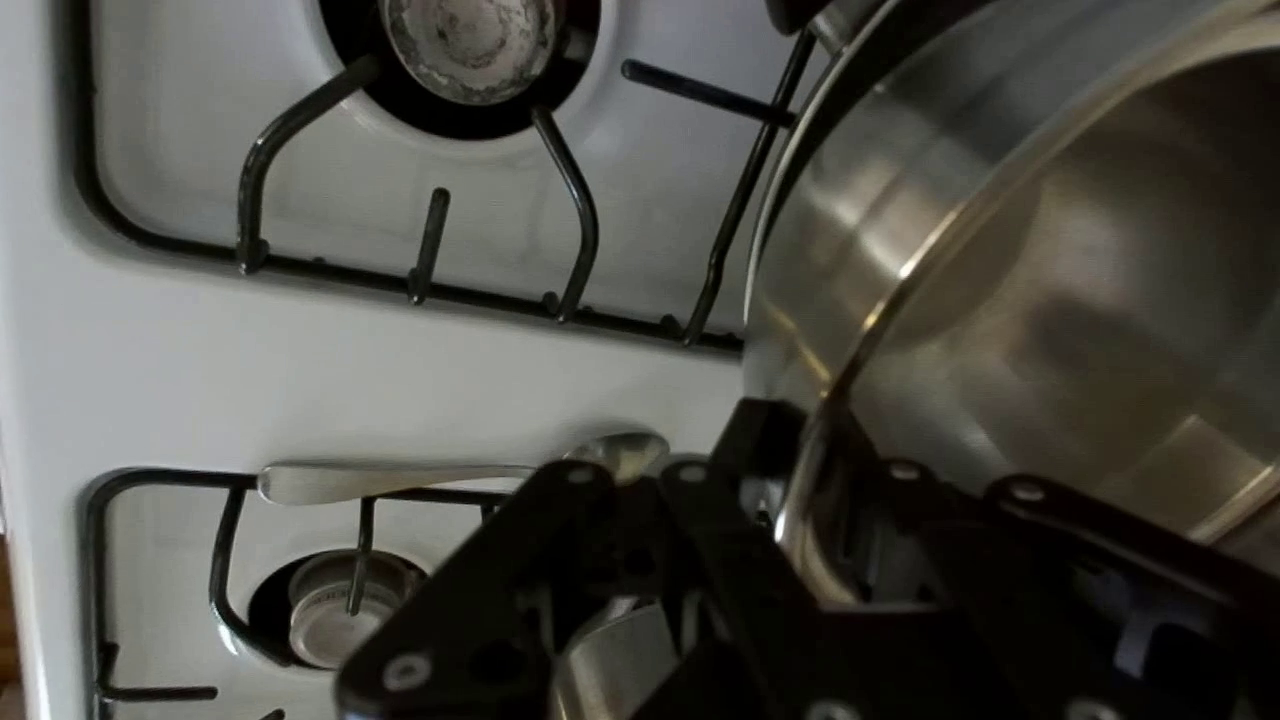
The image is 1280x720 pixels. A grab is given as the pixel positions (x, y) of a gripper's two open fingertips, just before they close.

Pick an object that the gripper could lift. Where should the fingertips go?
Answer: [[536, 210], [605, 199]]

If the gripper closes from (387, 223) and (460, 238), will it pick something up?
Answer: Yes

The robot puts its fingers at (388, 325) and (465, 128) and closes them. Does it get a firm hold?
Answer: Yes

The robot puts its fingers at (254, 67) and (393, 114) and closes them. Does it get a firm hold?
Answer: Yes

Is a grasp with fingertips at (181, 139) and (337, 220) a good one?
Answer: Yes

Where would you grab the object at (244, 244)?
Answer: [[233, 107], [320, 159]]

